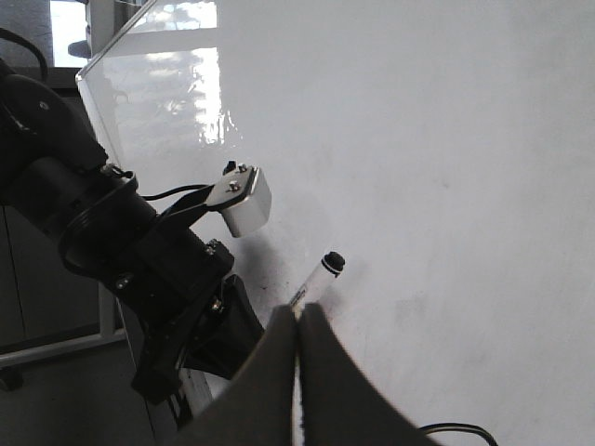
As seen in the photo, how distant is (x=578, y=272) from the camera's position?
0.26 meters

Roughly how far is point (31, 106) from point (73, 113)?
30 mm

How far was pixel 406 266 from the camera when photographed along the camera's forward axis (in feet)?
1.05

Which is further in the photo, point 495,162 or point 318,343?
point 495,162

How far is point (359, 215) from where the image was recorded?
1.183ft

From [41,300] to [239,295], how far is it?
4.019ft

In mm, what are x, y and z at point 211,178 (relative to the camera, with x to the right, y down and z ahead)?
(-94, -36, 474)

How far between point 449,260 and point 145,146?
41.2cm

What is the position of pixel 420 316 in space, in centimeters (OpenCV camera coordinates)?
(7.9, 6.8, 30.1)

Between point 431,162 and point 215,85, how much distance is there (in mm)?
307

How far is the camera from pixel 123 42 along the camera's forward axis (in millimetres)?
732

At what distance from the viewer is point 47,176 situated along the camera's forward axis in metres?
0.25

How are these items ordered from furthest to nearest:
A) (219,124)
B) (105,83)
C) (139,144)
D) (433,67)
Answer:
(105,83)
(139,144)
(219,124)
(433,67)

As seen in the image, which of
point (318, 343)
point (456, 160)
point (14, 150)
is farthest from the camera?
point (456, 160)

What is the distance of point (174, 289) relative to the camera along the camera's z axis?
27.2 centimetres

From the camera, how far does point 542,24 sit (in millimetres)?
344

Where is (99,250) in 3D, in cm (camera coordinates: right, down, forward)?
(-11.6, 2.1, 26.3)

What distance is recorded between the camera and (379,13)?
1.460ft

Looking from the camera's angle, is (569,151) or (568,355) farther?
(569,151)

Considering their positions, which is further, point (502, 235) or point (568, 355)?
point (502, 235)

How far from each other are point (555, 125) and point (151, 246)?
0.895ft

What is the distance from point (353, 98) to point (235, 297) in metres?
0.22

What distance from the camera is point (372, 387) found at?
0.08 m
